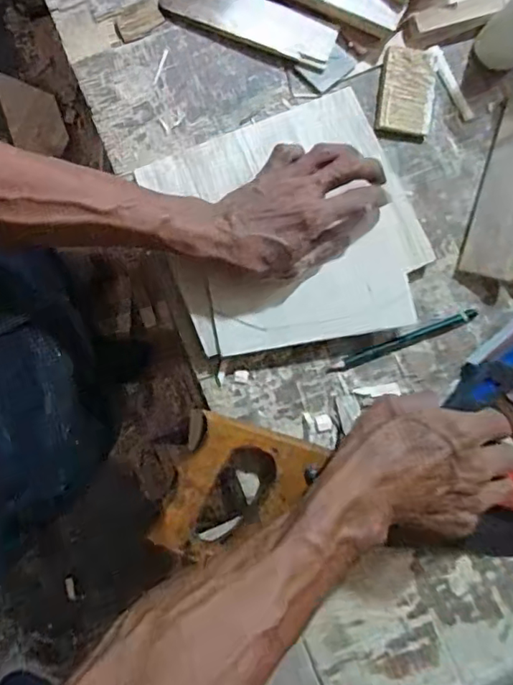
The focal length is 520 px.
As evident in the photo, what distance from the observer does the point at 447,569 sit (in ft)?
1.669

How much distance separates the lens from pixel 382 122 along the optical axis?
47.8 centimetres

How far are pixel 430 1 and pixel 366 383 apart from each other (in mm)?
354

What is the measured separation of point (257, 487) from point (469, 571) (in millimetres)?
179

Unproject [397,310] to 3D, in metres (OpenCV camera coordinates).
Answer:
(0.111, -0.034, 0.470)

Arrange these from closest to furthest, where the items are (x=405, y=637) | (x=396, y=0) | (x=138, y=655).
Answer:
1. (x=138, y=655)
2. (x=396, y=0)
3. (x=405, y=637)

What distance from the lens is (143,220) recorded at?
0.360m

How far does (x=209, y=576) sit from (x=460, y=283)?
12.54 inches

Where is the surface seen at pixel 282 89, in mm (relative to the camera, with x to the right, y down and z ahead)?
(26, -238, 464)

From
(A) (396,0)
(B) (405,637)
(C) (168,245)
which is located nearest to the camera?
(C) (168,245)

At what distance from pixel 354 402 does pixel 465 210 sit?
0.198 metres

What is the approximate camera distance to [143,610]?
35.0cm

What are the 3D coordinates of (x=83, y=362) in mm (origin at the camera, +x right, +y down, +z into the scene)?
(-156, 15, 466)

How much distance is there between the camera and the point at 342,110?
0.456 meters

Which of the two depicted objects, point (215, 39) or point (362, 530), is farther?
point (215, 39)

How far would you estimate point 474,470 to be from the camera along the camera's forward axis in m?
0.414

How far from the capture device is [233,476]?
0.483m

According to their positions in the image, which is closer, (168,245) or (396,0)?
(168,245)

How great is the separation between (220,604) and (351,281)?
0.829 feet

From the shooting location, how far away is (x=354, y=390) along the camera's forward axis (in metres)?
0.488

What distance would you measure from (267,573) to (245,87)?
38.1cm

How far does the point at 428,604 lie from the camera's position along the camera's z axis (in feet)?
1.680

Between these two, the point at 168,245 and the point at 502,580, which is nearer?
the point at 168,245
